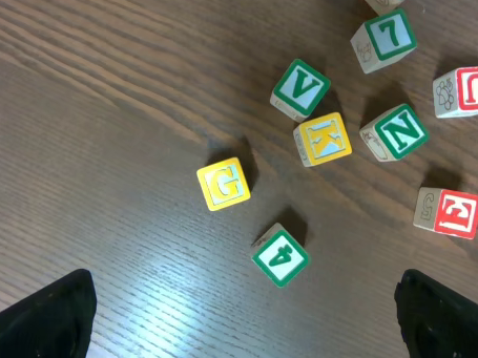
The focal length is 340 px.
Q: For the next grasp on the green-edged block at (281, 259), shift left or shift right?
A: right
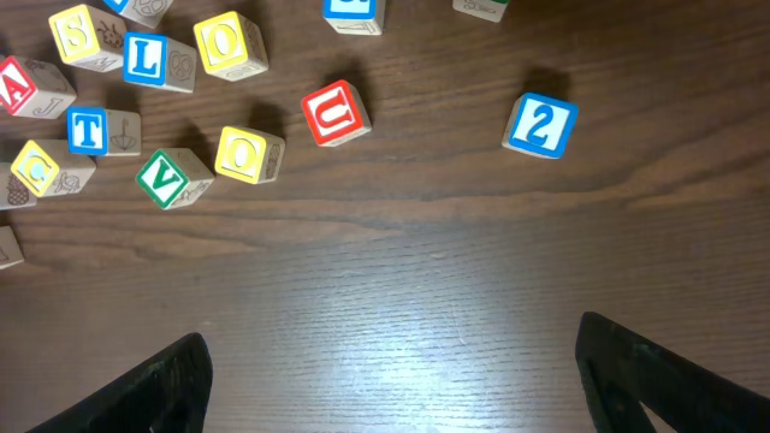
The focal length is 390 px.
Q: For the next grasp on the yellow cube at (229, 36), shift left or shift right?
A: left
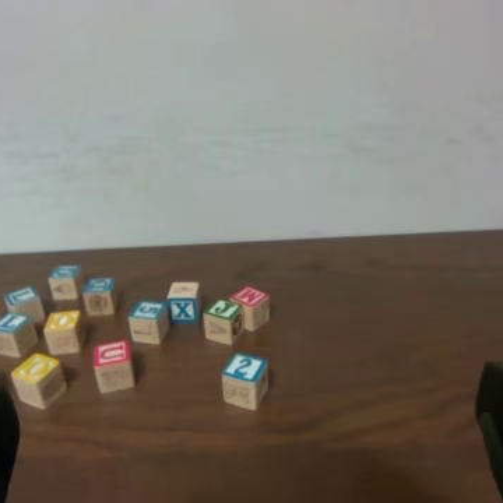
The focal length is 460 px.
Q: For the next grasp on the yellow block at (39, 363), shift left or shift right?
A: left
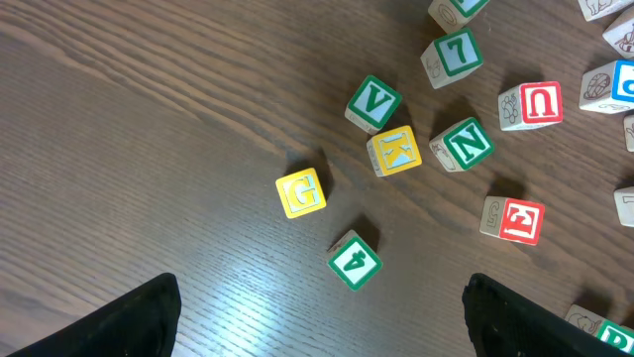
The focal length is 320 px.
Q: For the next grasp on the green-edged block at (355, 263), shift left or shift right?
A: right
